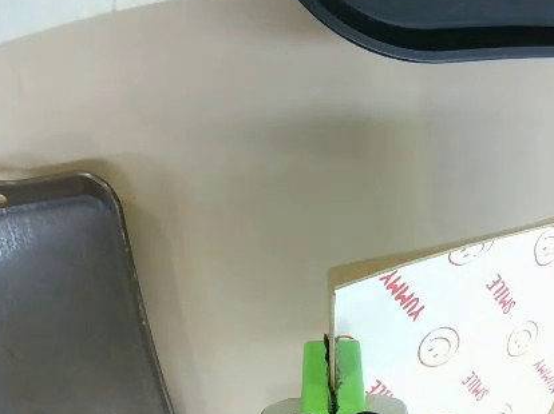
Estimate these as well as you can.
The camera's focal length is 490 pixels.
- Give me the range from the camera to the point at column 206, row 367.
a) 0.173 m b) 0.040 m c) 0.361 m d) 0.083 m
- c)
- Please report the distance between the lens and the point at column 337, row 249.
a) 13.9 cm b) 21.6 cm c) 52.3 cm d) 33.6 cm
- d)
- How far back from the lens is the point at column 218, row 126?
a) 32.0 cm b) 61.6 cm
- a)
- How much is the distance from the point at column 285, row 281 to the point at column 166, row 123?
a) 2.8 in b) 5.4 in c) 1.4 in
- b)
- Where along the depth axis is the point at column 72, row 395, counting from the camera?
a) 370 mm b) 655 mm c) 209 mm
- a)
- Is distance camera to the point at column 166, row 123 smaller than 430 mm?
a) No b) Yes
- b)
